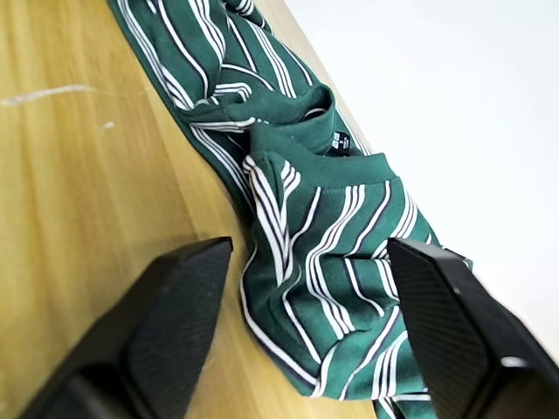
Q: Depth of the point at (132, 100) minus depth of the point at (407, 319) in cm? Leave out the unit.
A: 4.6
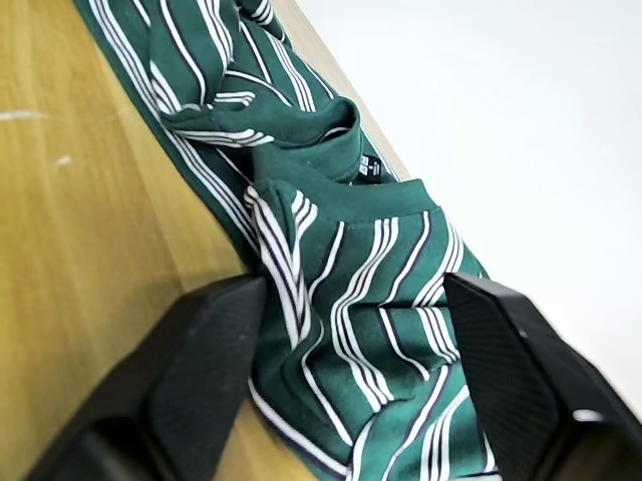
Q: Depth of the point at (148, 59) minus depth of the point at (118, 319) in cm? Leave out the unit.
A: 4.7
